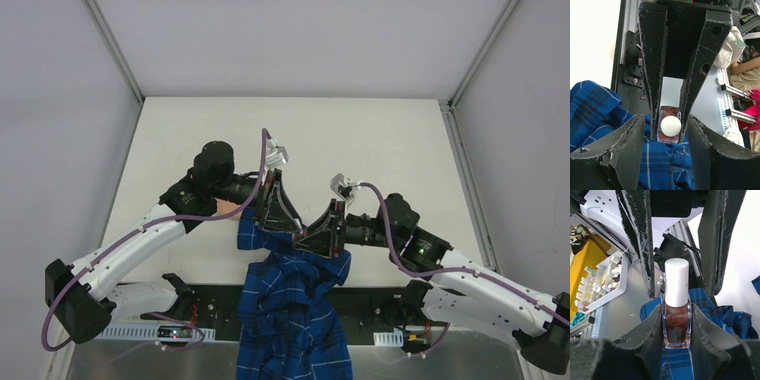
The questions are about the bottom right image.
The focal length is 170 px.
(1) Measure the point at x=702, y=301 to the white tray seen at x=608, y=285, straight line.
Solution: approx 0.590 m
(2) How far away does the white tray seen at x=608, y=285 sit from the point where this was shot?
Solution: 0.780 m, roughly.
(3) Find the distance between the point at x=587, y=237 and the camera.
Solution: Looks like 3.081 m.
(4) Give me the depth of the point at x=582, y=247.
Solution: It's roughly 2.986 m from the lens.
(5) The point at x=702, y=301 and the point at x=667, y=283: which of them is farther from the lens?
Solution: That would be the point at x=702, y=301.
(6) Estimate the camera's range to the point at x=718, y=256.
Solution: Close to 0.106 m.
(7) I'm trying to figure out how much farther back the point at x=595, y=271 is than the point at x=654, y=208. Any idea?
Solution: Something like 0.752 m.
